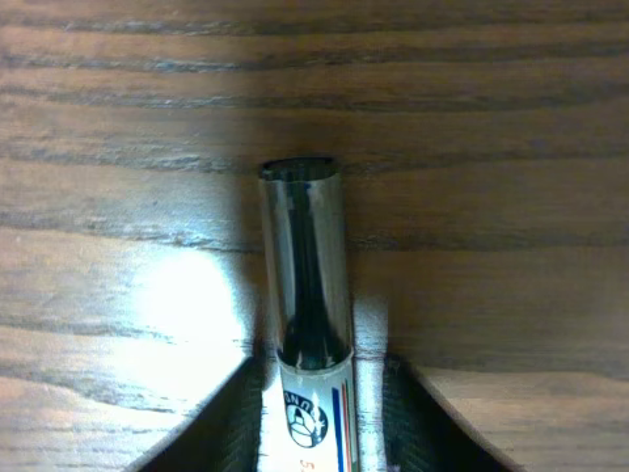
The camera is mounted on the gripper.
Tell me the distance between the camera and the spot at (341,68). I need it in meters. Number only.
0.076
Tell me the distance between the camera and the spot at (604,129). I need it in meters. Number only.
0.077
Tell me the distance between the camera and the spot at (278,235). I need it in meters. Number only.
0.074
